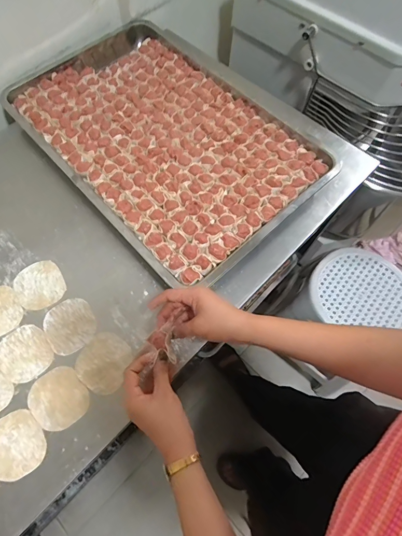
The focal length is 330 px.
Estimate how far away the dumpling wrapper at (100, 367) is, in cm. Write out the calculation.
Edges: (126, 341), (84, 384)
Actual size ≈ 9.0 cm
Size in the image = √((126 − 84)² + (384 − 341)²) = 60 px
Distance from the camera = focal length × actual size ÷ size in the image = 330 × 9.0 ÷ 60 = 49.5 cm
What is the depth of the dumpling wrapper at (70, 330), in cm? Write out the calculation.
Edges: (46, 339), (93, 313)
Actual size ≈ 8.4 cm
Size in the image = √((93 − 46)² + (339 − 313)²) = 54 px
Distance from the camera = focal length × actual size ÷ size in the image = 330 × 8.4 ÷ 54 = 51.3 cm
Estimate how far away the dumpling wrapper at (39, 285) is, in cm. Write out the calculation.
Edges: (17, 297), (62, 274)
Actual size ≈ 8.4 cm
Size in the image = √((62 − 17)² + (297 − 274)²) = 51 px
Distance from the camera = focal length × actual size ÷ size in the image = 330 × 8.4 ÷ 51 = 54.4 cm
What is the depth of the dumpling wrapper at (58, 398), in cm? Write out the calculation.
Edges: (34, 417), (83, 383)
Actual size ≈ 8.6 cm
Size in the image = √((83 − 34)² + (417 − 383)²) = 60 px
Distance from the camera = focal length × actual size ÷ size in the image = 330 × 8.6 ÷ 60 = 47.3 cm
